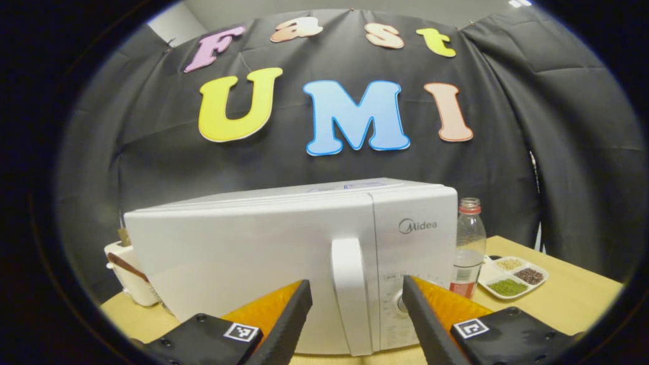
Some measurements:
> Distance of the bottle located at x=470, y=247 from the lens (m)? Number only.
0.215
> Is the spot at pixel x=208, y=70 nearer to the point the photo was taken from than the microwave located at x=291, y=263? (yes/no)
no
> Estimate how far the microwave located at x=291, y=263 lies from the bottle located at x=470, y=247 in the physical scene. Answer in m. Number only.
0.248
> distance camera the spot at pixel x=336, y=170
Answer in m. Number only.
0.644
